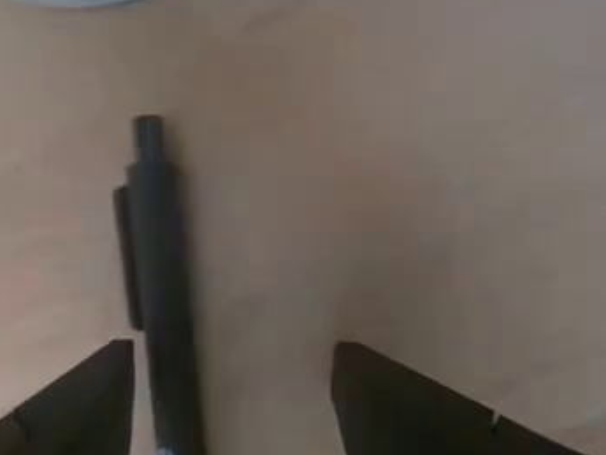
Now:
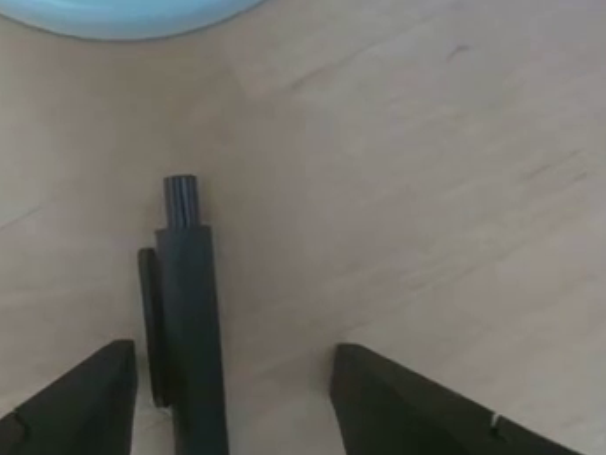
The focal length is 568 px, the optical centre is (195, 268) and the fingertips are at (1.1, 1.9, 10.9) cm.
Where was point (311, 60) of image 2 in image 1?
out of view
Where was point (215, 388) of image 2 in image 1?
[184, 313]
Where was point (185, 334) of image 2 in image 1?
[155, 266]
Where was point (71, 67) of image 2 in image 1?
[63, 32]
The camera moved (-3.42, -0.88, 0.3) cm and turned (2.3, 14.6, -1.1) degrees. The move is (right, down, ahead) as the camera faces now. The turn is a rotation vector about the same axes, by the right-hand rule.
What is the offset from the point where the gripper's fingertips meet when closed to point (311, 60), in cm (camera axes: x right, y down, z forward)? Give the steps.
In image 1: out of view, so can't triangulate
Depth ≈ 11.1 cm
Right of the camera = (x − centre x) × depth ÷ focal length = (311 − 195) × 11.1 ÷ 568 = 2.3 cm
Down from the camera = (y − centre y) × depth ÷ focal length = (60 − 268) × 11.1 ÷ 568 = -4.1 cm
Offset = (right, down, depth) − fingertips = (2.3, -4.1, 11.1) − (1.1, 1.9, 10.9) = (1.2, -6.0, 0.2) cm
Between the fingers? no
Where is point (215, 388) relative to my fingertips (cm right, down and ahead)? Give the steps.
In image 1: (184, 313)
Lens distortion: small
Corrected for the turn = (184, 313) rotated by (-2.3, -14.6, 1.1) degrees = (34, 337)
Shift in x = 34 − 215 = -181 px
Pixels from centre = 34 − 195 = -161 px
Depth = (focal length × move right − pixels from centre × move ahead) ÷ shift = (568 × (-3.42) − (-161) × 0.3) ÷ (-181) = (-1942.56 − (-48.3)) ÷ (-181) = -1894.26 ÷ (-181) = 10.5 cm
Right of the camera = (x − centre x) × depth ÷ focal length = (215 − 195) × 10.5 ÷ 568 = 0.4 cm
Down from the camera = (y − centre y) × depth ÷ focal length = (388 − 268) × 10.5 ÷ 568 = 2.2 cm
Offset = (right, down, depth) − fingertips = (0.4, 2.2, 10.5) − (1.1, 1.9, 10.9) = (-0.7, 0.3, -0.4) cm
Between the fingers? yes
